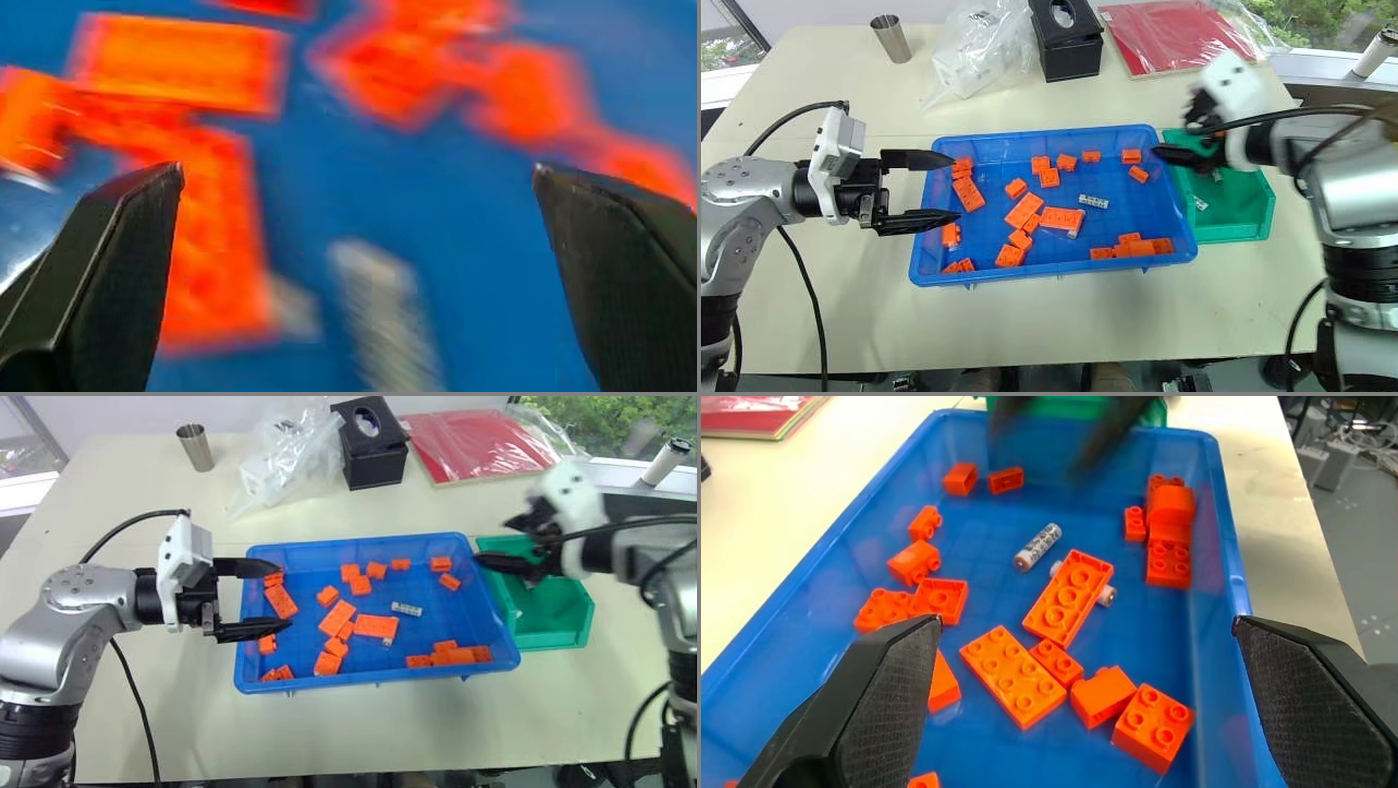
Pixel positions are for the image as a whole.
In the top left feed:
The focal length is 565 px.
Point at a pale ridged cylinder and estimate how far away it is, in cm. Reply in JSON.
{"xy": [394, 360], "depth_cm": 14.8}
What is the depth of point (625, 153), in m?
0.17
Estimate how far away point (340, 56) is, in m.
0.19
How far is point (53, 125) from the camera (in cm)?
17.1
